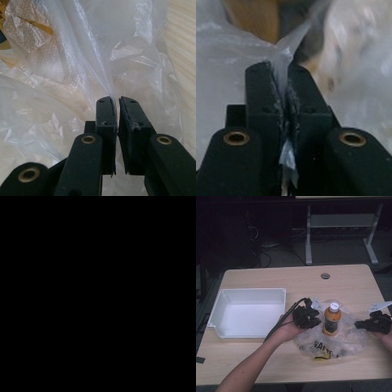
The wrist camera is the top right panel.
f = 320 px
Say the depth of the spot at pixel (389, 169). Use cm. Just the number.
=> 6.7
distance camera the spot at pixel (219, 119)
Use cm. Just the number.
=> 17.7
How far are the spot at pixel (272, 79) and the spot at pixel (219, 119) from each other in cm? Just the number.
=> 8.6
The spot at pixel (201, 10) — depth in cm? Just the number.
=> 17.8
